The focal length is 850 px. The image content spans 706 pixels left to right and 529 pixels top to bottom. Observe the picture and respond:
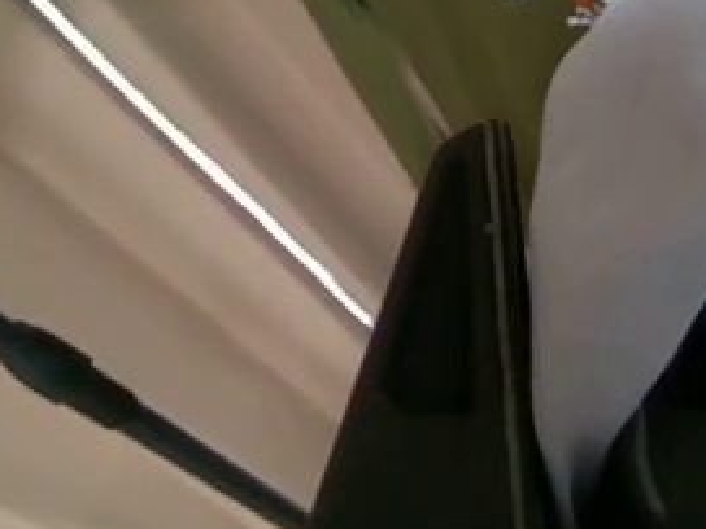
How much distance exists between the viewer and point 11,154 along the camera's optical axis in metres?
0.67

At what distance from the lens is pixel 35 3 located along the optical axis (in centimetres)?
60.5

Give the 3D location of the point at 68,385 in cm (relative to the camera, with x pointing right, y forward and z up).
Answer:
(-16.0, 51.6, -6.8)

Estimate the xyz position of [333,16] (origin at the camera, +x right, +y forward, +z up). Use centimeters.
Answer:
(-1.3, 61.1, 18.2)

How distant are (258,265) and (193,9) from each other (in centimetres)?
28.1

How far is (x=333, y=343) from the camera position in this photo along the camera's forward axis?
970 millimetres

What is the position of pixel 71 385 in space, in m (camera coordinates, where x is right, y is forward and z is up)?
(-0.159, 0.517, -0.068)

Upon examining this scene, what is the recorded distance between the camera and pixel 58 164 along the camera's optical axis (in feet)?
2.25

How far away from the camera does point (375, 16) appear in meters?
0.60

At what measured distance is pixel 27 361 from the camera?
499 mm

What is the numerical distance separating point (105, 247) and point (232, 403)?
0.26 meters

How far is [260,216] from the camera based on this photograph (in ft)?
2.66

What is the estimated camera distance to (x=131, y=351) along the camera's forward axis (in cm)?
83.9

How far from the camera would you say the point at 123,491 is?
100.3cm
